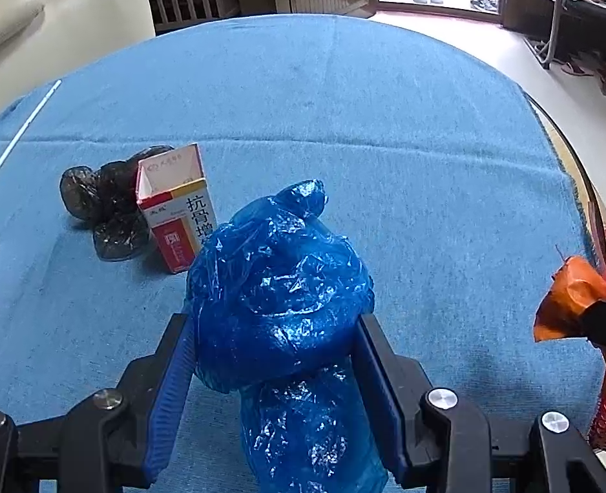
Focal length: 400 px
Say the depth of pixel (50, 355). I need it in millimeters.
It's 258 millimeters away.

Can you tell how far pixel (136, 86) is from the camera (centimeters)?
The depth is 53 centimeters.

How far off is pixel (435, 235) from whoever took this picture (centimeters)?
That's 31 centimeters.

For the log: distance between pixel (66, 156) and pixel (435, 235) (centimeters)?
Best guess: 44 centimeters.

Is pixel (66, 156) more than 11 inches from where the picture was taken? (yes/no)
Yes

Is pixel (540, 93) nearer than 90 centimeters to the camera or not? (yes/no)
No

